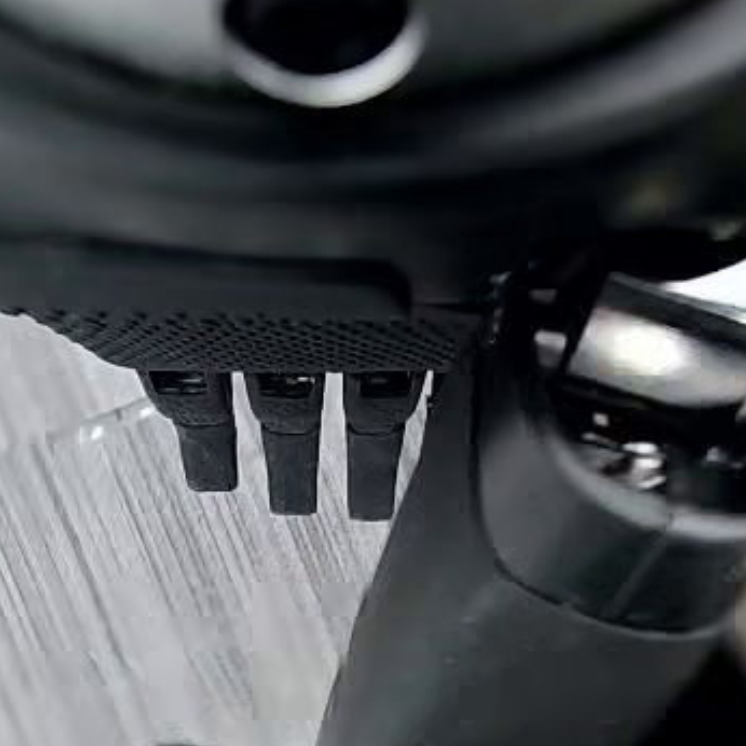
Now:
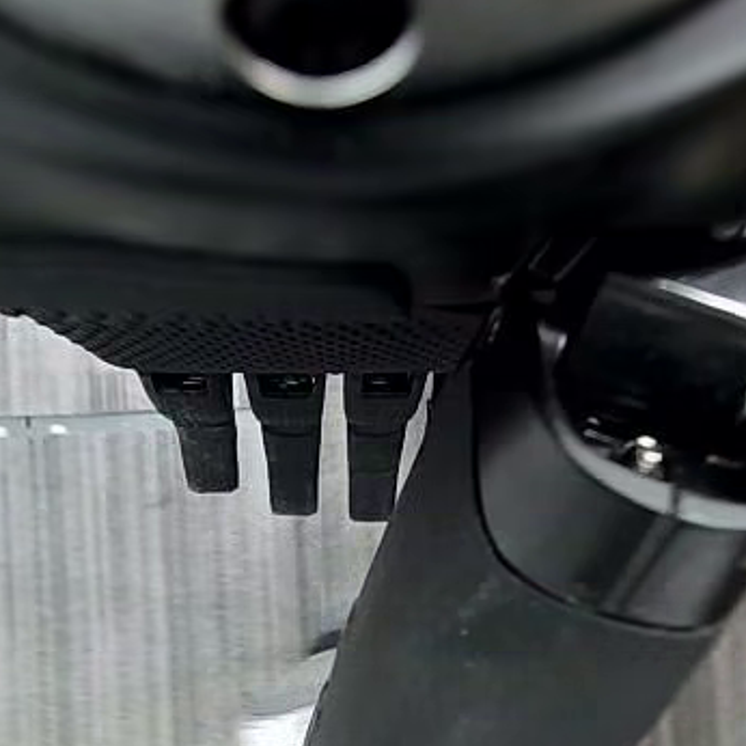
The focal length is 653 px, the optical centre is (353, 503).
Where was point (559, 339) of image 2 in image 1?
on the gripper
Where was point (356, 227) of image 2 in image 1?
on the gripper
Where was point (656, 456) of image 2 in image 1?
on the gripper
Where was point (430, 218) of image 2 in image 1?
on the gripper
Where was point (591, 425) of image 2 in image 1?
on the gripper
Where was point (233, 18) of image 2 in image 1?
on the gripper
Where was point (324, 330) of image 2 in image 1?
on the gripper
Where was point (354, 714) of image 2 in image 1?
on the gripper
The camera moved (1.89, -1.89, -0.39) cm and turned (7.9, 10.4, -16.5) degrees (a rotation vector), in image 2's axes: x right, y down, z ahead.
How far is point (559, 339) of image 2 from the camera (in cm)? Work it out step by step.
In image 1: it moves with the camera, so can't triangulate
Depth ≈ 5.8 cm
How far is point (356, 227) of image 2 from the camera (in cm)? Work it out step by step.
In image 1: it moves with the camera, so can't triangulate
Depth ≈ 5.4 cm
